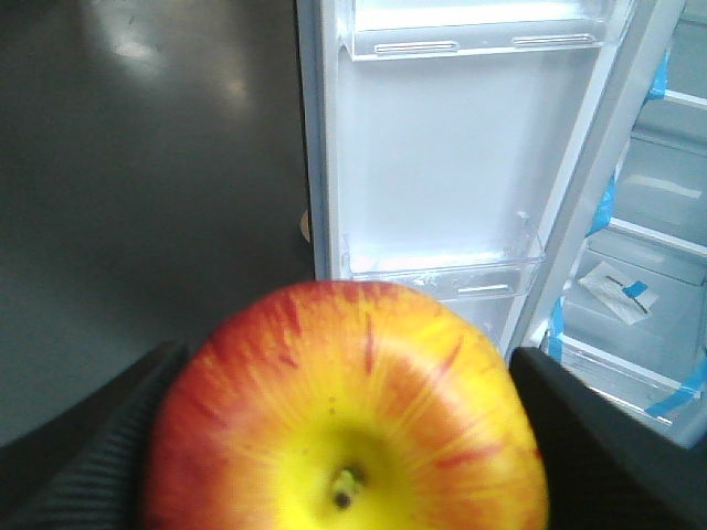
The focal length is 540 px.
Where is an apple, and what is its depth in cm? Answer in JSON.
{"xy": [345, 405], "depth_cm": 8.9}
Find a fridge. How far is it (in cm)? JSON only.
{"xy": [506, 151], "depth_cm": 70.5}
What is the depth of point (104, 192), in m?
2.054
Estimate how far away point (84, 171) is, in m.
2.148
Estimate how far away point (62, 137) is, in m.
2.316
